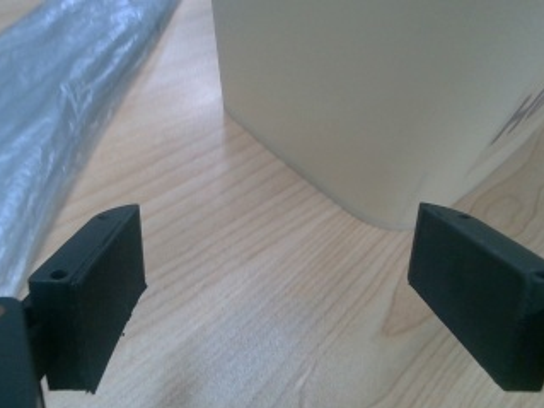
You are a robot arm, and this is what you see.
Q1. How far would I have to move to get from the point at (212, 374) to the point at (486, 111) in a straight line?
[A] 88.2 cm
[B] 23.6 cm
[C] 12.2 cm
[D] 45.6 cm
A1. C

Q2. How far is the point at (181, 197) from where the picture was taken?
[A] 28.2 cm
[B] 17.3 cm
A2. B

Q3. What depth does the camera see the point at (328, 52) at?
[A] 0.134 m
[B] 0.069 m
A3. A

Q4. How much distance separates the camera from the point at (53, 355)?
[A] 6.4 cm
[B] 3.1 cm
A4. A

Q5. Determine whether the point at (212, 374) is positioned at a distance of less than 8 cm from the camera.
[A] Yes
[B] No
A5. B

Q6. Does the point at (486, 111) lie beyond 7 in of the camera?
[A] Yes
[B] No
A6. B

